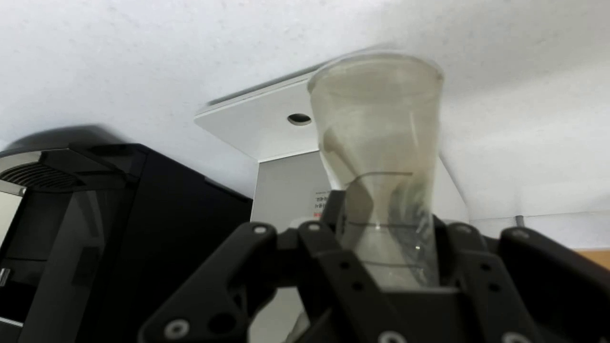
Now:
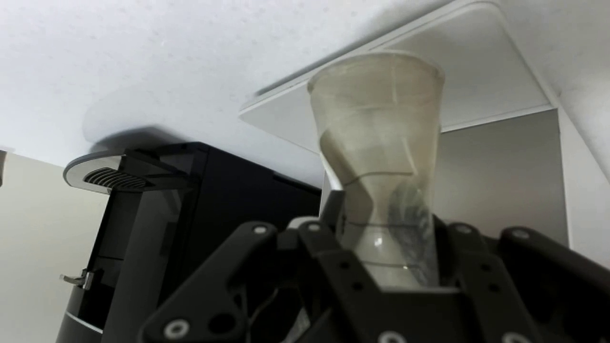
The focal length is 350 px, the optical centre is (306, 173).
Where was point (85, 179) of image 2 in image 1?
[1, 175]
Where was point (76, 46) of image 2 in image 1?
[51, 45]
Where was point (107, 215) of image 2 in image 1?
[19, 217]
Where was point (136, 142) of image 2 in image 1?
[71, 140]
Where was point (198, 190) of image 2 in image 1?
[136, 188]
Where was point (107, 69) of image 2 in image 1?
[72, 68]
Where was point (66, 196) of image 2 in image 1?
out of view
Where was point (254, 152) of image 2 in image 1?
[191, 156]
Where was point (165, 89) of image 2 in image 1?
[124, 91]
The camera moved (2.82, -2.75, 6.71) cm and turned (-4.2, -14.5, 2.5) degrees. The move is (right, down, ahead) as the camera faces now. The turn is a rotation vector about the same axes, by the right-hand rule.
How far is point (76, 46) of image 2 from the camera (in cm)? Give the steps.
In image 1: (51, 45)
Lens distortion: small
Without the rotation = (51, 45) rotated by (4.2, 14.5, -2.5) degrees = (158, 43)
Disparity in x = 158 - 76 = 82 px
Pixels from centre = 158 - 306 = -148 px
Depth = (focal length × move right - pixels from centre × move ahead) / disparity = (350 × 2.82 - (-148) × 6.71) / 82 = (987 - (-993.08)) / 82 = 1980.08 / 82 = 24.1 cm
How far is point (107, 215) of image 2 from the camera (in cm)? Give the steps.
In image 1: (19, 217)
Lens distortion: small
Without the rotation = (19, 217) rotated by (4.2, 14.5, -2.5) degrees = (146, 195)
Disparity in x = 146 - 107 = 39 px
Pixels from centre = 146 - 306 = -160 px
Depth = (focal length × move right - pixels from centre × move ahead) / disparity = (350 × 2.82 - (-160) × 6.71) / 39 = (987 - (-1073.6)) / 39 = 2060.6 / 39 = 52.8 cm
